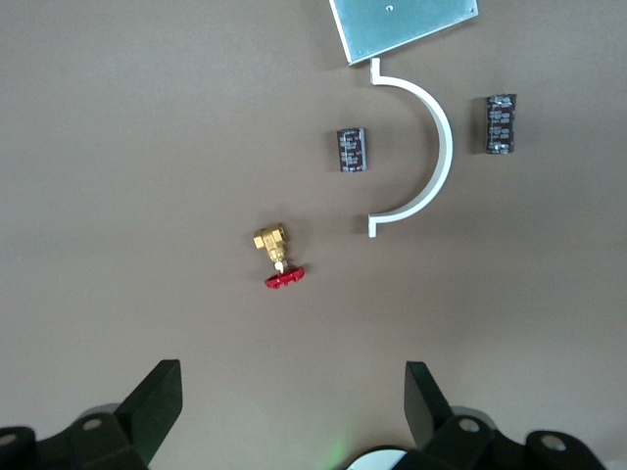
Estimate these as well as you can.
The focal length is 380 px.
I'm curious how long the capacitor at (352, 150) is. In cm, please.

4.7 cm.

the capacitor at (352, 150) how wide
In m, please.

Around 0.030 m, I'd say.

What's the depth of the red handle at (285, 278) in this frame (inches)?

18.3 in or so.

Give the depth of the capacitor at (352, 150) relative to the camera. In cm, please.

The capacitor at (352, 150) sits about 41.8 cm away.

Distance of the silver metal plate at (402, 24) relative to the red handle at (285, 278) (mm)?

Somewhere around 300 mm.

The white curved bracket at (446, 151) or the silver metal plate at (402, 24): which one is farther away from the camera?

It's the white curved bracket.

